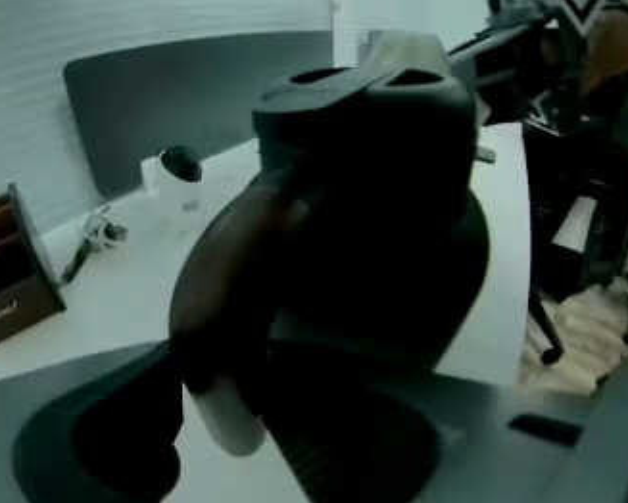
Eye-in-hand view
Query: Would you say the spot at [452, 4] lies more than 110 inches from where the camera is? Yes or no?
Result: No
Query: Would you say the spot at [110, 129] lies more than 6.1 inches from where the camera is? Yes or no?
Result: Yes
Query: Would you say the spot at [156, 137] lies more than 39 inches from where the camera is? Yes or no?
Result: No
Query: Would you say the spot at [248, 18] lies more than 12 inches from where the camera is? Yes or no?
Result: Yes
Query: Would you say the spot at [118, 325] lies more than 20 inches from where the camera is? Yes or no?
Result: No
